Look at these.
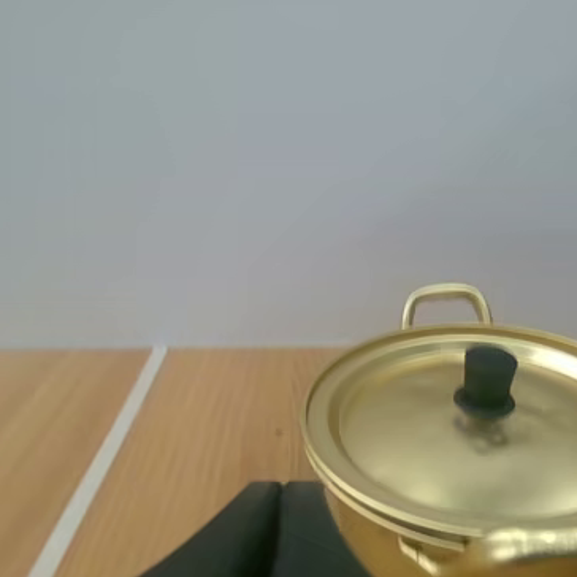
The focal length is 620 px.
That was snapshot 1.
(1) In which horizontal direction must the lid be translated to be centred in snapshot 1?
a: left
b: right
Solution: a: left
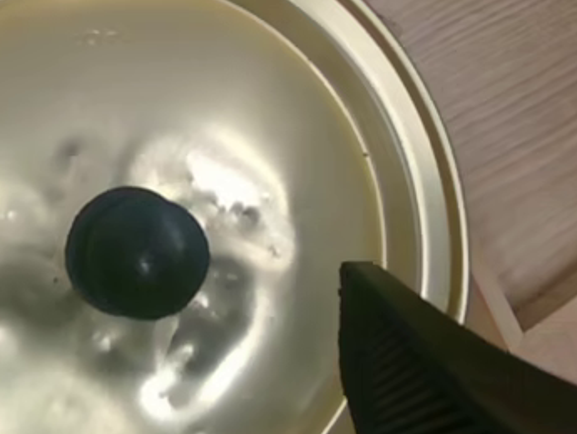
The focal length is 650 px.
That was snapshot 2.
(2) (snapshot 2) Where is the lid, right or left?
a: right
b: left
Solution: b: left
